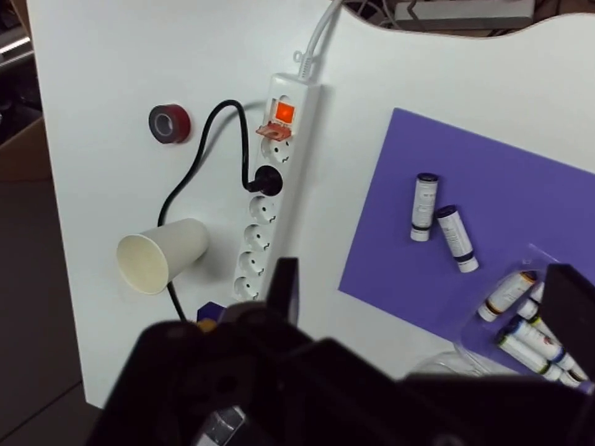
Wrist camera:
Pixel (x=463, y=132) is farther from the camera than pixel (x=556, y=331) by 34 cm.
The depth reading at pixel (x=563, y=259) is 48 cm.
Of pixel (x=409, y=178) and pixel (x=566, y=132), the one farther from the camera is pixel (x=409, y=178).
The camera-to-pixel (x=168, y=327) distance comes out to 11 cm.
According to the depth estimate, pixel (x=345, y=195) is 57 cm from the camera.
